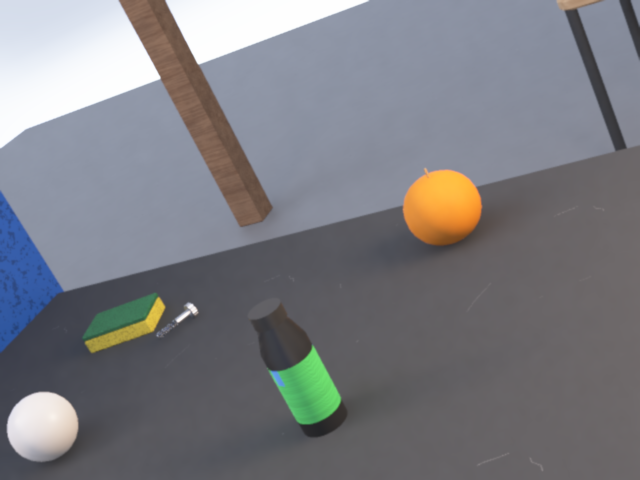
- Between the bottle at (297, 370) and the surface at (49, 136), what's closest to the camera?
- the bottle at (297, 370)
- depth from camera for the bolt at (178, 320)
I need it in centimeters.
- about 118.8 cm
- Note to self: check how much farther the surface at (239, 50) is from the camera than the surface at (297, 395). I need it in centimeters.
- about 523.9 cm
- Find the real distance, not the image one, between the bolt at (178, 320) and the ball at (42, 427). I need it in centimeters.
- about 23.1 cm
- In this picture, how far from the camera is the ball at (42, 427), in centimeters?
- about 100.6 cm
